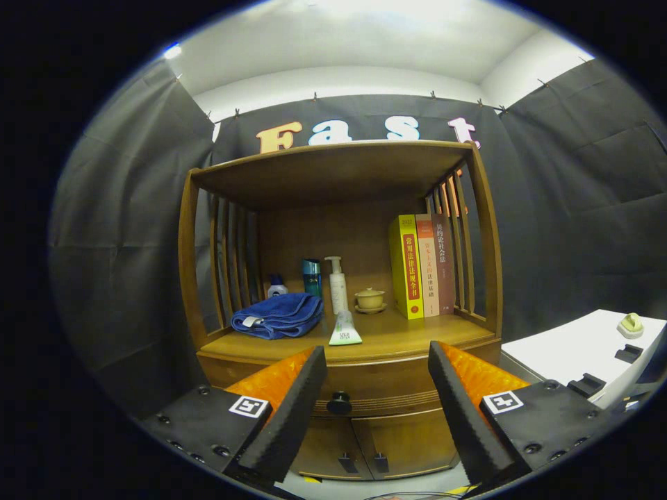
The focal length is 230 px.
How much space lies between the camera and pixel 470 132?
893 millimetres

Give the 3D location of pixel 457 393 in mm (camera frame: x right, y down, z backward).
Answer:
(53, 76, -72)

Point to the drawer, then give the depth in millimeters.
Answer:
(378,389), 345 millimeters

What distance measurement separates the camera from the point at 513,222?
0.834 m

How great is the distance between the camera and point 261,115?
1007 mm

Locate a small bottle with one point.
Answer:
(276, 286)

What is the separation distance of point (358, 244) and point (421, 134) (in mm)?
699

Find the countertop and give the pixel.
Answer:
(406,332)

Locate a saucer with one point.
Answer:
[370,311]

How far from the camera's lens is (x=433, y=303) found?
598 mm

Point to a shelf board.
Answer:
(336,170)

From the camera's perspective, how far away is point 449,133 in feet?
2.929

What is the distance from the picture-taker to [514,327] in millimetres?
792

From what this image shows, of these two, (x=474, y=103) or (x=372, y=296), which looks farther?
(x=474, y=103)

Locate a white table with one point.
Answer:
(572, 347)

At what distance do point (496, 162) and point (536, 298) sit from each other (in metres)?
0.857

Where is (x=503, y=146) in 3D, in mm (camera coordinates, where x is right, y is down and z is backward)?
(889, -683, -868)

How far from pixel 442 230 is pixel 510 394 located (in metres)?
0.626

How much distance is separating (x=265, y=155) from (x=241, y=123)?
0.851 meters

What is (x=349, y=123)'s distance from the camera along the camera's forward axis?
953 mm

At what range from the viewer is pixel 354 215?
2.682 ft
